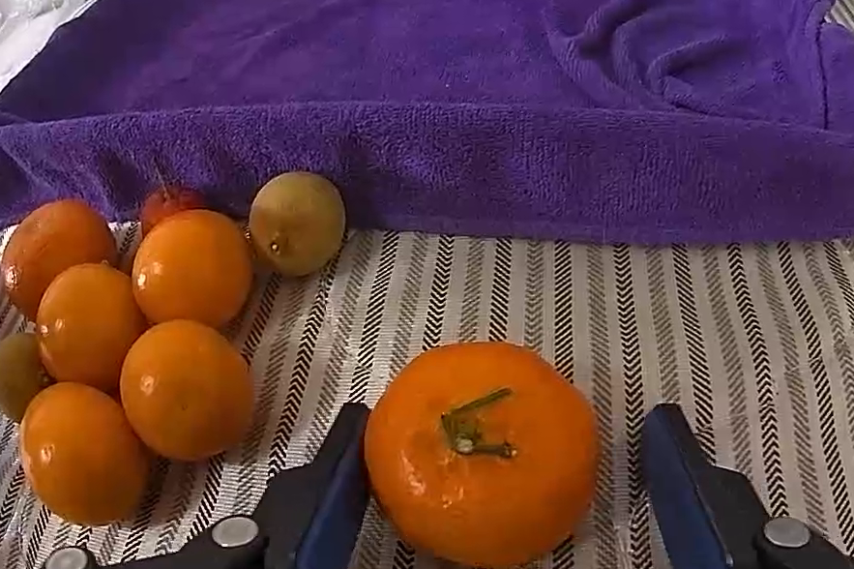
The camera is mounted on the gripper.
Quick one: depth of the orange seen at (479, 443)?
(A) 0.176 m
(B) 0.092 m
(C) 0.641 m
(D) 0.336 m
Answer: (B) 0.092 m
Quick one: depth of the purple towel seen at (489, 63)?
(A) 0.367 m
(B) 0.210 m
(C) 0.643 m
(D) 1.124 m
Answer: (B) 0.210 m
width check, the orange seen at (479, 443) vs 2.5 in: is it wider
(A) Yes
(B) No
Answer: (B) No
